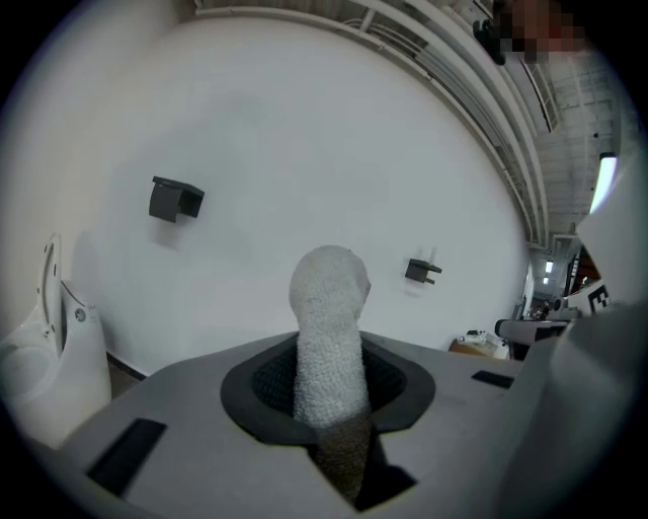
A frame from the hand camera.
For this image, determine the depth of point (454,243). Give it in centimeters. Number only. 87.9
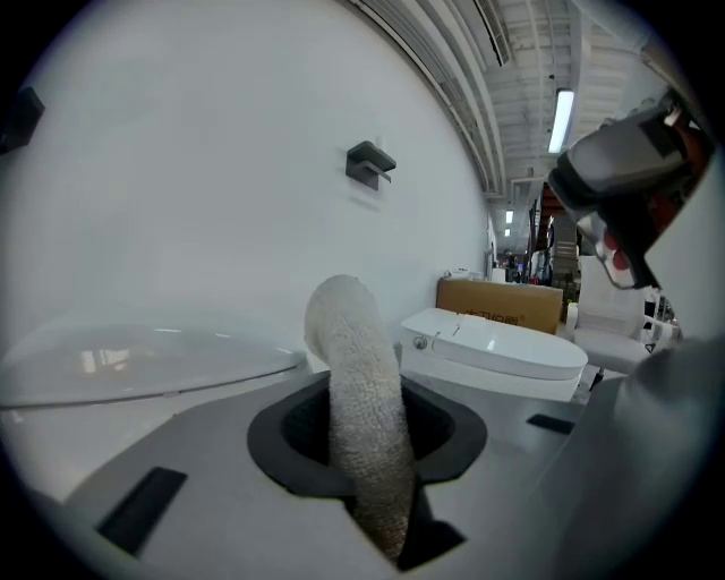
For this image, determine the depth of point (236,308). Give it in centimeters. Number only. 35.1
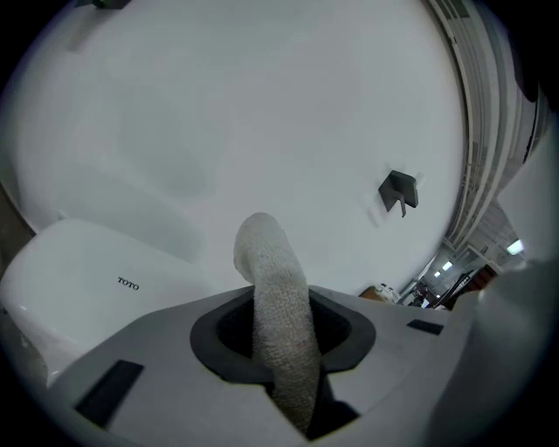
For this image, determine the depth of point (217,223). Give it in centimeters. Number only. 32.5
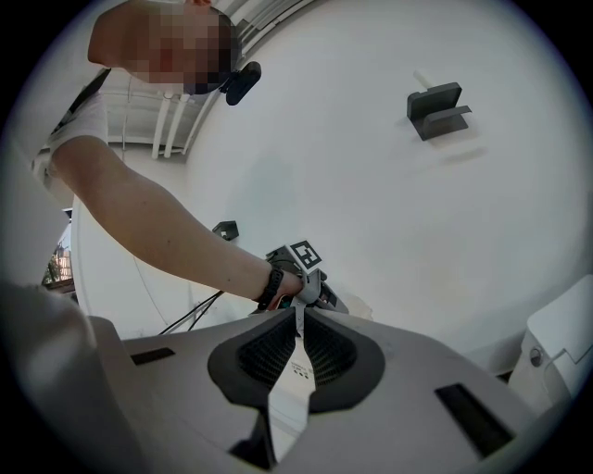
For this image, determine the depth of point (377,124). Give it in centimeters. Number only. 35.4
